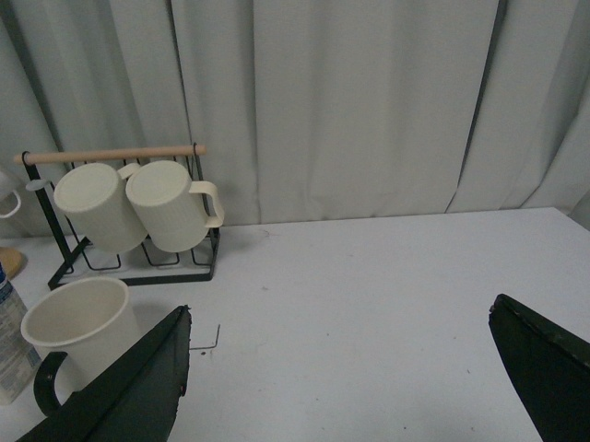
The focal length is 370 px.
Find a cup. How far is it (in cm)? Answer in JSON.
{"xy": [167, 200], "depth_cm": 41.9}
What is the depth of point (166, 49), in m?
0.454
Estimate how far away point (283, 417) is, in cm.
34.3
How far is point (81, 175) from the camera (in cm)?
43.0
